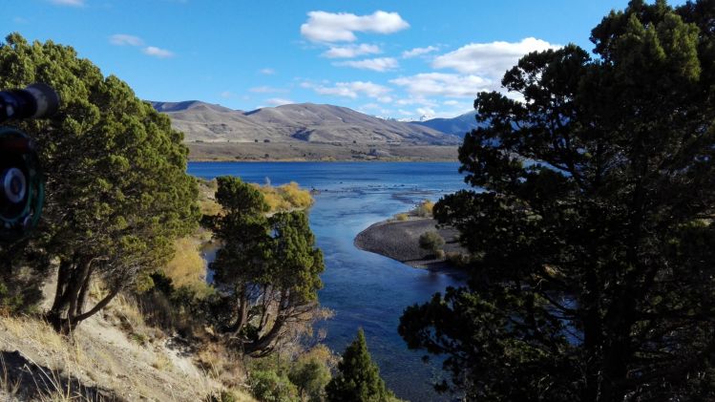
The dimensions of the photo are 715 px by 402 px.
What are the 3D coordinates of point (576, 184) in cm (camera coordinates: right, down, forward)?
(399, -30, 845)

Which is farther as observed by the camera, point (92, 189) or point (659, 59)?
point (92, 189)

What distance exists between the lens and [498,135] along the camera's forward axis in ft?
33.0

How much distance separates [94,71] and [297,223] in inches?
383

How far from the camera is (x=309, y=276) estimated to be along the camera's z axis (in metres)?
19.1

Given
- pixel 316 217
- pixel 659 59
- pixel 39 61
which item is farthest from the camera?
pixel 316 217

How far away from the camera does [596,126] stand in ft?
26.0

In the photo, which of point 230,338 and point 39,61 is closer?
point 39,61

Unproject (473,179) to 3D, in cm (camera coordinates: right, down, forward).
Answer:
(258, -47, 1027)

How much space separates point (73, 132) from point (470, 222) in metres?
9.41

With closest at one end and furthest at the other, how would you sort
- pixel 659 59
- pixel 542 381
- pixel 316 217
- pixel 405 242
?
pixel 659 59 → pixel 542 381 → pixel 405 242 → pixel 316 217

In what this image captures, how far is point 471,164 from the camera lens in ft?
34.1

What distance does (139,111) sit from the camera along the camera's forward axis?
13.7 metres

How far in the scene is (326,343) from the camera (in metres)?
25.4

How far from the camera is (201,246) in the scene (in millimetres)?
45000

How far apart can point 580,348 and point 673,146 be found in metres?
4.20

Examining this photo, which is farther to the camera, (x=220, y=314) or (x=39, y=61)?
(x=220, y=314)

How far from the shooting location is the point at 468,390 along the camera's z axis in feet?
31.9

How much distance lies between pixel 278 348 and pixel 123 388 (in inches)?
516

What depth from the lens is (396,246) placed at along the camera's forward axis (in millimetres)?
49500

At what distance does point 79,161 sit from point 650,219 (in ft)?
39.9

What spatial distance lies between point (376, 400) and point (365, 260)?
2924cm

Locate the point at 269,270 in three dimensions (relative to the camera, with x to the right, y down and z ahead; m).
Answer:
(-3.53, 2.80, 18.61)
